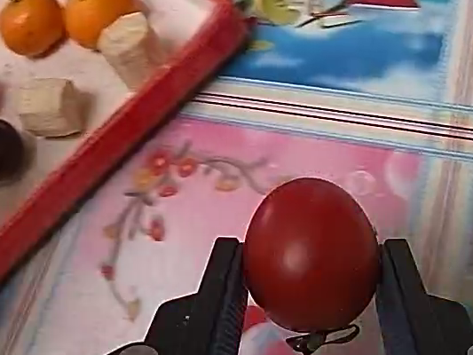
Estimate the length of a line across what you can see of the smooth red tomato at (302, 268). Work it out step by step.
Actual size ≈ 2.9 cm
Opposite edges: (250, 295), (375, 232)
Size in the image = sqrt((375 - 250)^2 + (295 - 232)^2) = 140 px
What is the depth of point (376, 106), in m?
0.206
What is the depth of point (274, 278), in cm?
10.5
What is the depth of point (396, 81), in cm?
21.0
